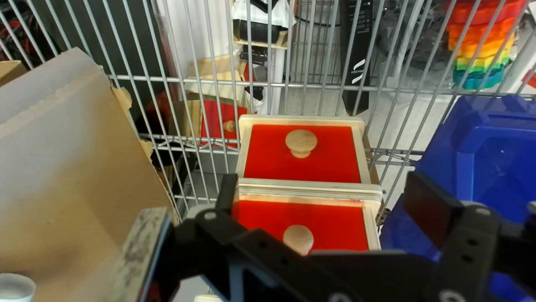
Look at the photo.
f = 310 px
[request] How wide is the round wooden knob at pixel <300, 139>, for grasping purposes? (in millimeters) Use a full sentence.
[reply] To grasp the round wooden knob at pixel <300, 139>, the gripper must open about 31 mm.
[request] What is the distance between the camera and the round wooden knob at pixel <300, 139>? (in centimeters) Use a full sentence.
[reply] Seen from the camera, the round wooden knob at pixel <300, 139> lies at a depth of 32.1 cm.
